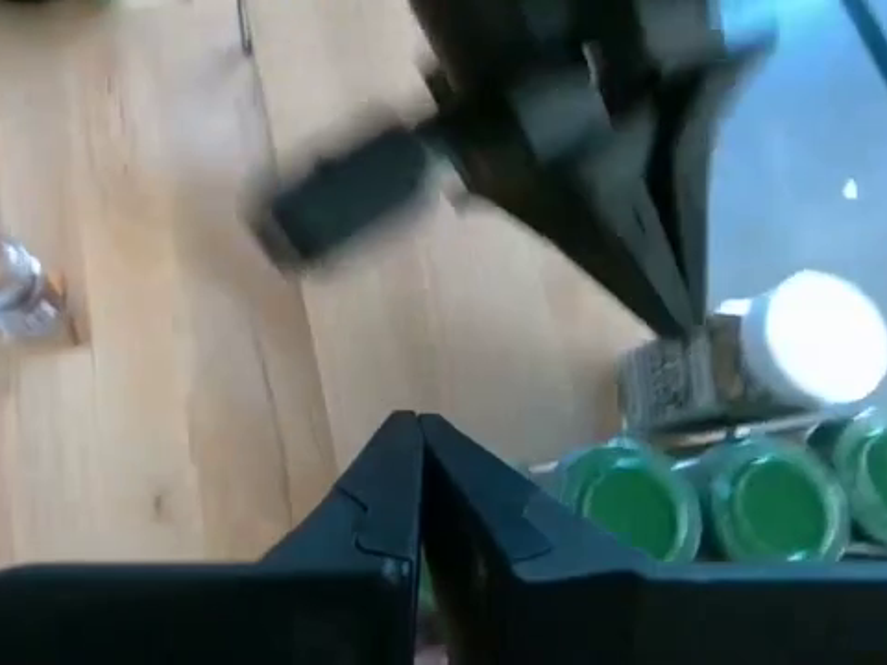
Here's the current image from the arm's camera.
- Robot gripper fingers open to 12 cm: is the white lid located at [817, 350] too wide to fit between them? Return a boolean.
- False
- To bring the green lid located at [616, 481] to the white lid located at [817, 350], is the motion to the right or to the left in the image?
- Right
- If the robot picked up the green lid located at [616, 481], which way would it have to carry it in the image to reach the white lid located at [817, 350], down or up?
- Up
